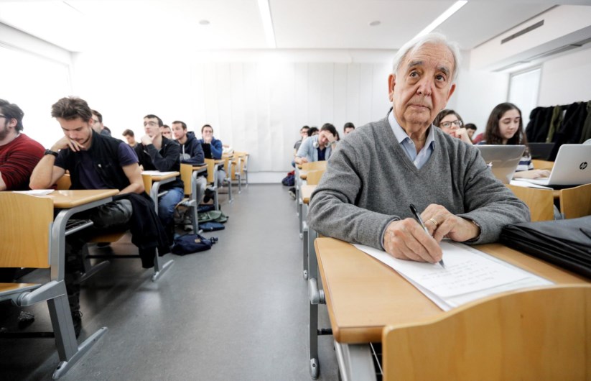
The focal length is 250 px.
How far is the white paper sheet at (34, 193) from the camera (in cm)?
153.3
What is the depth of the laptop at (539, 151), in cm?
273.2
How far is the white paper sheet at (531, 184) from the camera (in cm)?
169.5
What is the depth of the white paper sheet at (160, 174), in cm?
240.5
